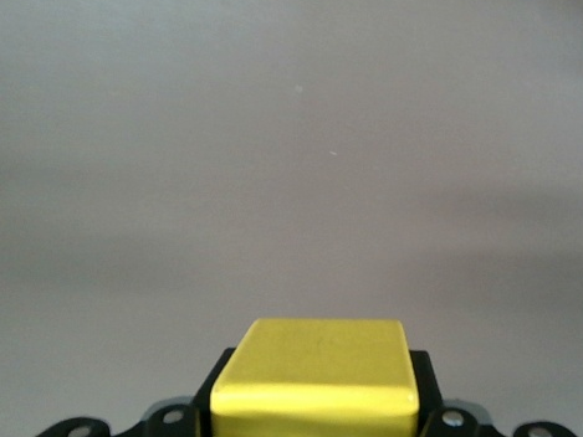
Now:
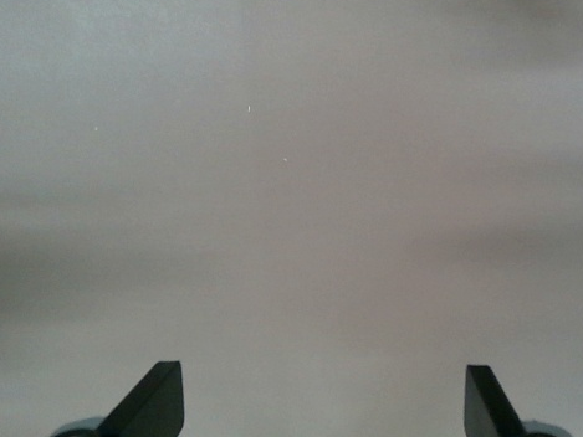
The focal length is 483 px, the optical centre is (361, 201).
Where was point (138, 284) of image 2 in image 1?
[144, 282]
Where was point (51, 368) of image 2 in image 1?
[28, 370]
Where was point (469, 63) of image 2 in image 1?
[560, 63]
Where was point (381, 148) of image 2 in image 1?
[447, 150]
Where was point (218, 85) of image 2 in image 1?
[267, 57]
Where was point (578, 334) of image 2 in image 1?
out of view
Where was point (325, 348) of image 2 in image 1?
hidden
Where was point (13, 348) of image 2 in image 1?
out of view
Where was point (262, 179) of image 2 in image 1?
[306, 172]
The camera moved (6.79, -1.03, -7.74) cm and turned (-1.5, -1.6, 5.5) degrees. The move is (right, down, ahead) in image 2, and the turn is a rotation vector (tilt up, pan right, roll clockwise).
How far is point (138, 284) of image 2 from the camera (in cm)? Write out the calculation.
In image 1: (144, 282)
Lens distortion: small
Without the rotation = (144, 282) rotated by (1.5, 1.6, -5.5) degrees = (169, 288)
Shift in x = 169 - 138 = 31 px
Pixels from centre = 169 - 361 = -192 px
Depth = (focal length · move right - pixels from centre · move ahead) / shift = (483 · 6.79 - (-192) · (-7.74)) / 31 = (3279.57 - 1486.08) / 31 = 1793.49 / 31 = 57.9 cm
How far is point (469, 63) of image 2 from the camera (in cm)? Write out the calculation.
In image 1: (560, 63)
Lens distortion: small
Without the rotation = (560, 63) rotated by (1.5, 1.6, -5.5) degrees = (563, 28)
Shift in x = 563 - 469 = 94 px
Pixels from centre = 563 - 361 = 202 px
Depth = (focal length · move right - pixels from centre · move ahead) / shift = (483 · 6.79 - 202 · (-7.74)) / 94 = (3279.57 - (-1563.48)) / 94 = 4843.05 / 94 = 51.5 cm
